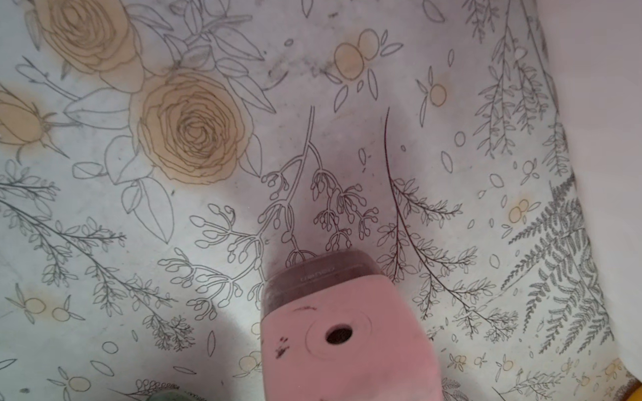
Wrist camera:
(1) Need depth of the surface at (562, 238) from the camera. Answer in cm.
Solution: The surface at (562, 238) sits 18.6 cm from the camera.
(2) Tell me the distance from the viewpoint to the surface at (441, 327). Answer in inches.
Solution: The camera is separated from the surface at (441, 327) by 7.4 in.
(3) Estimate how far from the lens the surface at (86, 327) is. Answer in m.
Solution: The distance between the lens and the surface at (86, 327) is 0.151 m.
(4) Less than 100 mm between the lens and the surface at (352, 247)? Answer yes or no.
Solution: no
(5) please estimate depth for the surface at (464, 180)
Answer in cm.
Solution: The distance between the lens and the surface at (464, 180) is 16.4 cm.
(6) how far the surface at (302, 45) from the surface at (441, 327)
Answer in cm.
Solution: In the real scene, the surface at (302, 45) and the surface at (441, 327) are separated by 15.7 cm, point to point.
